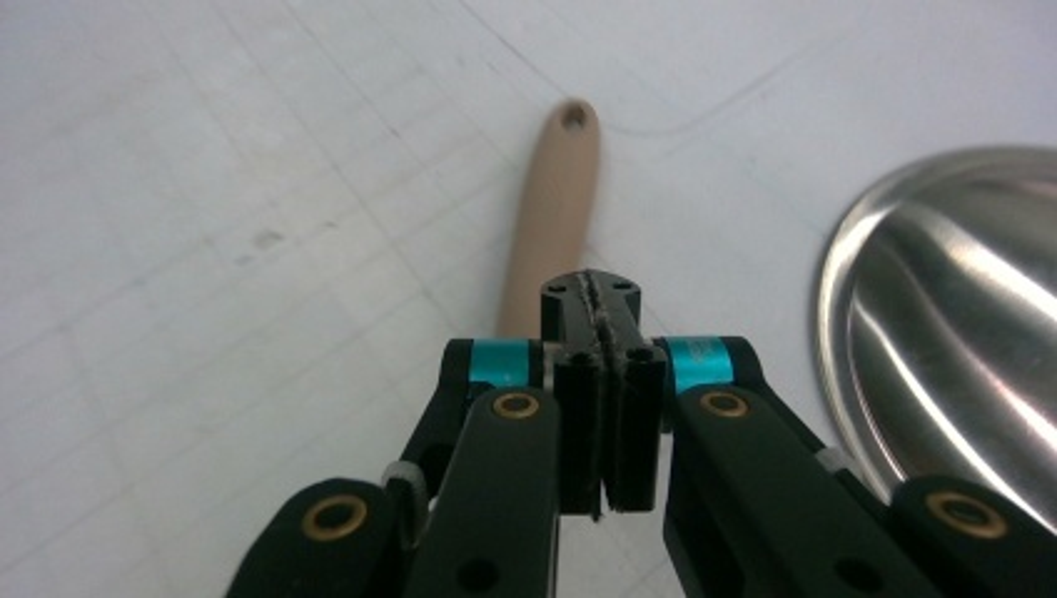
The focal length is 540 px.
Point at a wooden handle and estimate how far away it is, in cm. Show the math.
Position in the image: (562, 170)
Edges: (518, 213), (587, 227)
Apparent size = sqrt((587 - 518)**2 + (227 - 213)**2) = 70 px
Real size ~ 2.2 cm
Distance = focal length * real size / apparent size = 540 * 2.2 / 70 = 17.0 cm
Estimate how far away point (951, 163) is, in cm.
17.2
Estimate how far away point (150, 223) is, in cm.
17.7
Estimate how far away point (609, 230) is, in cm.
16.9
